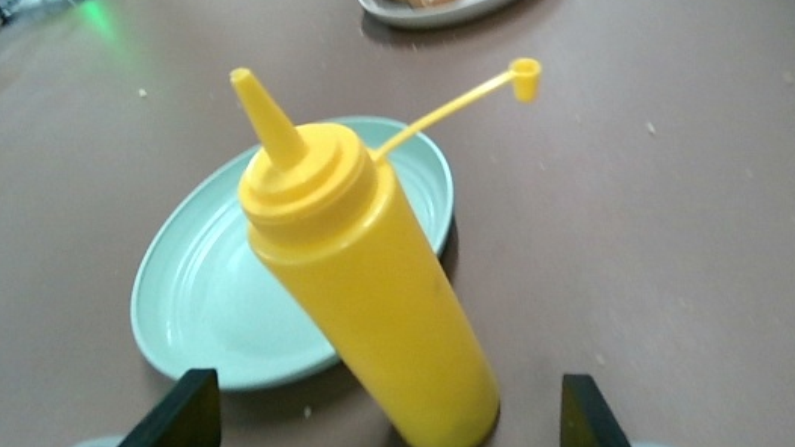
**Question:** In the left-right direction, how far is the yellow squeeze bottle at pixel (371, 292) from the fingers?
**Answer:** Left by 0.7 centimeters

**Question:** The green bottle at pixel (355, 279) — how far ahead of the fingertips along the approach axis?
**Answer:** No green bottle in view

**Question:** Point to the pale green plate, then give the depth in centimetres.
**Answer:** (206, 292), 34.6 centimeters

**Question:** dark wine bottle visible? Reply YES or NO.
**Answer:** NO

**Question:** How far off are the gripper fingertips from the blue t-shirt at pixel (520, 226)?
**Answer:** Not in frame

